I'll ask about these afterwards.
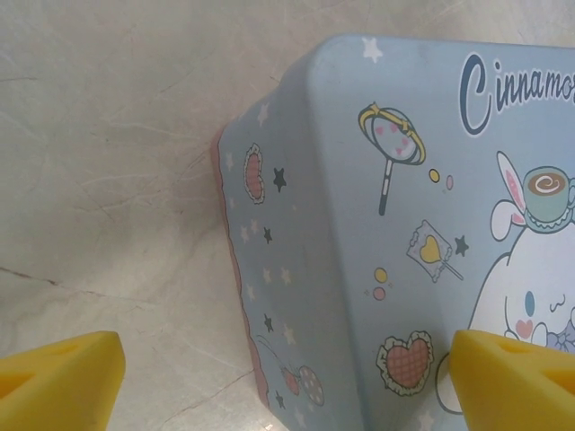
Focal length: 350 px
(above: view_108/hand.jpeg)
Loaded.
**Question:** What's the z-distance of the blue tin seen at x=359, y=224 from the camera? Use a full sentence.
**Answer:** The blue tin seen at x=359, y=224 lies at roughly 76 mm from the camera.

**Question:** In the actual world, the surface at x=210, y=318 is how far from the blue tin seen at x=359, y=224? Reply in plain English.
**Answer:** Straight-line distance, the surface at x=210, y=318 to the blue tin seen at x=359, y=224: 84 mm.

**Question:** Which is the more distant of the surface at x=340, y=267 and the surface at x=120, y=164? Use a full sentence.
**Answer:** Comparing the surface at x=340, y=267 with the surface at x=120, y=164, the object at greater depth is the surface at x=120, y=164.

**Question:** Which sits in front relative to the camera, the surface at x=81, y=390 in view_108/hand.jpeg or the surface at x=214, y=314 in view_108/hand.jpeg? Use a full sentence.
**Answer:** Checking the surface at x=81, y=390 in view_108/hand.jpeg against the surface at x=214, y=314 in view_108/hand.jpeg, the one with less depth is the surface at x=81, y=390 in view_108/hand.jpeg.

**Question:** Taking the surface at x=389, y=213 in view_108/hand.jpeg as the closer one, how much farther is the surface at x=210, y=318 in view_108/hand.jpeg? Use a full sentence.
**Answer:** Depth-wise, the surface at x=210, y=318 in view_108/hand.jpeg exceeds the surface at x=389, y=213 in view_108/hand.jpeg by 57 mm.

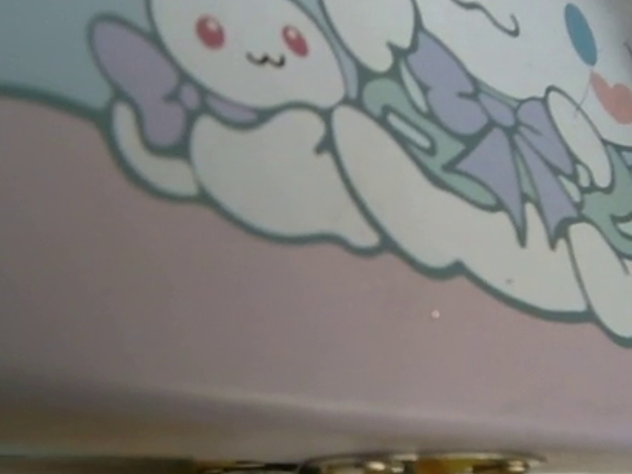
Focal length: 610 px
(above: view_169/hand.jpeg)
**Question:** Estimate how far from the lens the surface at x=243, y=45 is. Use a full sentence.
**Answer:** The surface at x=243, y=45 sits 56 mm from the camera.

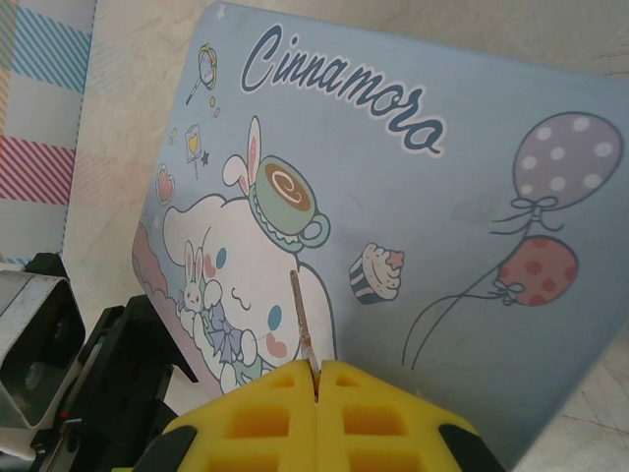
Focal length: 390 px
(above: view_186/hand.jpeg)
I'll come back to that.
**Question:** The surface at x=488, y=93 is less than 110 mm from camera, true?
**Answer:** Yes.

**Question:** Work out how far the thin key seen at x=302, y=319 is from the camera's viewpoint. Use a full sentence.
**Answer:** The thin key seen at x=302, y=319 is at a depth of 107 mm.

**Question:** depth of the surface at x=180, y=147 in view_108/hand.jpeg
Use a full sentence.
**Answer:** By my estimate, the surface at x=180, y=147 in view_108/hand.jpeg is 133 mm from the camera.

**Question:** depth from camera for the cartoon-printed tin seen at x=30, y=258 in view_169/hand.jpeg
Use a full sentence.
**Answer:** Measured from the camera, the cartoon-printed tin seen at x=30, y=258 in view_169/hand.jpeg is 39 mm away.

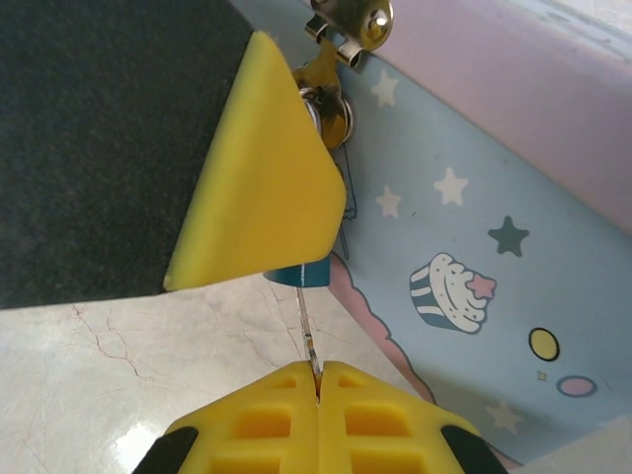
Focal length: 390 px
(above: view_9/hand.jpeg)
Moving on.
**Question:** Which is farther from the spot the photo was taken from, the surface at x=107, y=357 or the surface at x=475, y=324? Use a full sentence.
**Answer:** In terms of distance to the camera, between the surface at x=107, y=357 and the surface at x=475, y=324 the larger belongs to the surface at x=107, y=357.

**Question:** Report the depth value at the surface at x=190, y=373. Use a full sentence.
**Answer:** Relative to the camera, the surface at x=190, y=373 sits at a depth of 179 mm.

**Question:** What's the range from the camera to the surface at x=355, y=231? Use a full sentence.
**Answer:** By my estimate, the surface at x=355, y=231 is 96 mm from the camera.

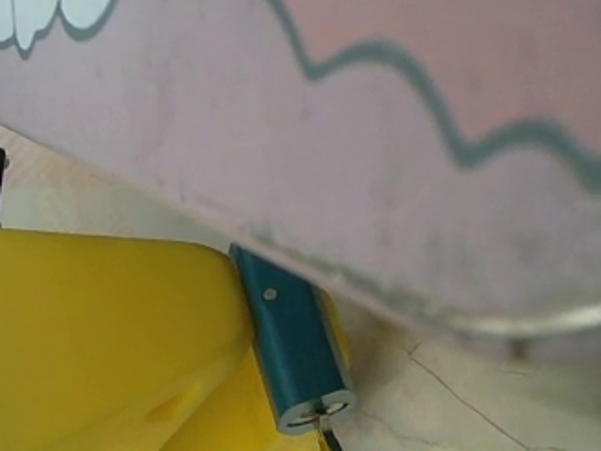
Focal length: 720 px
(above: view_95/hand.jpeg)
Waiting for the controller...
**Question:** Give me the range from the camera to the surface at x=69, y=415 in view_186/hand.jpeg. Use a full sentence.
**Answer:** The surface at x=69, y=415 in view_186/hand.jpeg is at a depth of 158 mm.

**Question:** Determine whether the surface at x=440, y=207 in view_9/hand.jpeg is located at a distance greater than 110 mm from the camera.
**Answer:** No.

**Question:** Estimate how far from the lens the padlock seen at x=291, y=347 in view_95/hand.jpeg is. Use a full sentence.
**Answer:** The padlock seen at x=291, y=347 in view_95/hand.jpeg appears at a camera distance of 96 mm.

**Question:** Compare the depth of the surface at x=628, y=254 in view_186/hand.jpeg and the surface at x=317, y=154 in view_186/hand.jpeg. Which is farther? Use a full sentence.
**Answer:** From the camera's viewpoint, the farther of the surface at x=628, y=254 in view_186/hand.jpeg and the surface at x=317, y=154 in view_186/hand.jpeg is the surface at x=317, y=154 in view_186/hand.jpeg.

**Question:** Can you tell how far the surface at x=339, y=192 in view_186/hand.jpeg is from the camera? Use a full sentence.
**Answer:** The distance between the lens and the surface at x=339, y=192 in view_186/hand.jpeg is 103 mm.

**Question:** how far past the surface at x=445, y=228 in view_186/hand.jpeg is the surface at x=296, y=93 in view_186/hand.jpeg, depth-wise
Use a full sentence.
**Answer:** Measured from the camera, the surface at x=296, y=93 in view_186/hand.jpeg sits behind the surface at x=445, y=228 in view_186/hand.jpeg by 30 mm.

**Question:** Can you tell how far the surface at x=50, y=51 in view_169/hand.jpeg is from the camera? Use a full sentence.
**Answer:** The distance from the camera to the surface at x=50, y=51 in view_169/hand.jpeg is 46 mm.

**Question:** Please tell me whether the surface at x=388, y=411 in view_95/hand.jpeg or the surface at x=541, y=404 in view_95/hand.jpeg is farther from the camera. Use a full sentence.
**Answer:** Checking the surface at x=388, y=411 in view_95/hand.jpeg against the surface at x=541, y=404 in view_95/hand.jpeg, the farther from the camera turns out to be the surface at x=388, y=411 in view_95/hand.jpeg.

